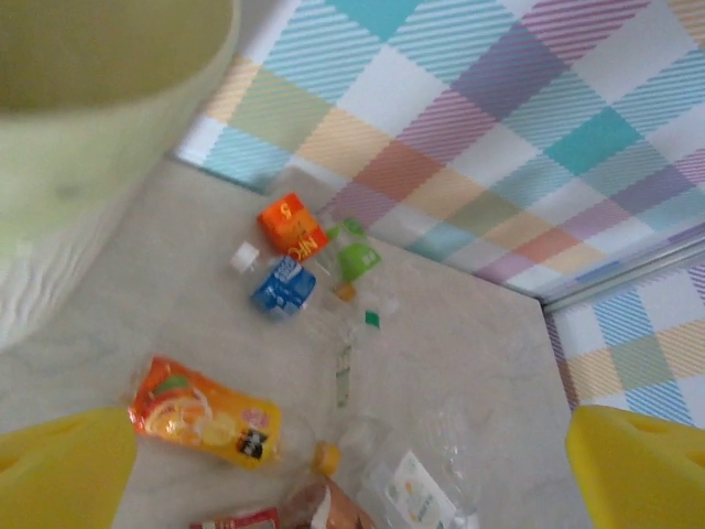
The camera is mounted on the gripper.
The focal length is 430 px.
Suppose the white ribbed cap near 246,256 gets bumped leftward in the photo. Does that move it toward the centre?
no
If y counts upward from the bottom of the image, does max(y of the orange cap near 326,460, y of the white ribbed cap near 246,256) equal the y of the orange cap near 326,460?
no
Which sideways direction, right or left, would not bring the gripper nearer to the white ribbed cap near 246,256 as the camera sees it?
right
